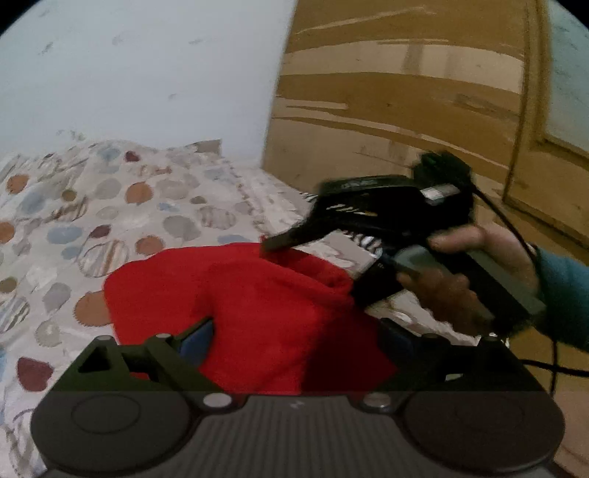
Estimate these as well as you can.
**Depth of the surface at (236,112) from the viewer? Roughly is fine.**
54in

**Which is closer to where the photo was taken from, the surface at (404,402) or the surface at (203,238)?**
the surface at (404,402)

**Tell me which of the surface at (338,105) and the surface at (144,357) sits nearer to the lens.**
the surface at (144,357)

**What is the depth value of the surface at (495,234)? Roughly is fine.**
7in

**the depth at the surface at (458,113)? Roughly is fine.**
27in

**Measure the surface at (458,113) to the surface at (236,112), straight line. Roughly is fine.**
46in

